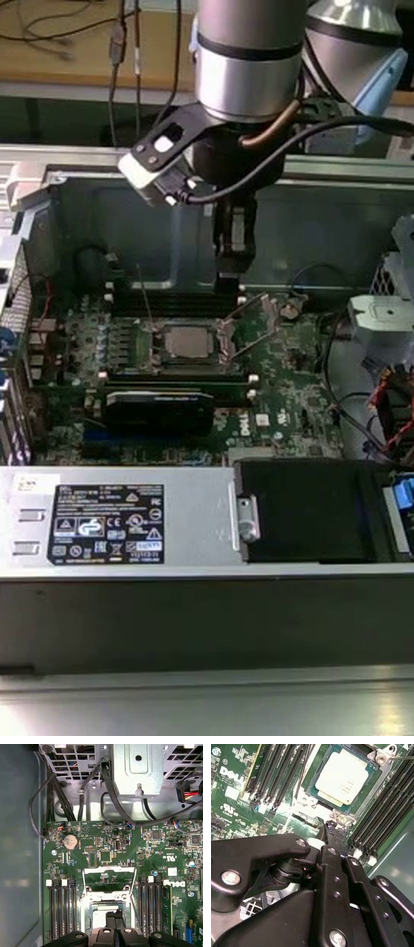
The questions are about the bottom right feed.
Operator: Does a 8.6 cm opening suffice to grasp the cpu located at x=342, y=776 across its width?
Robot: yes
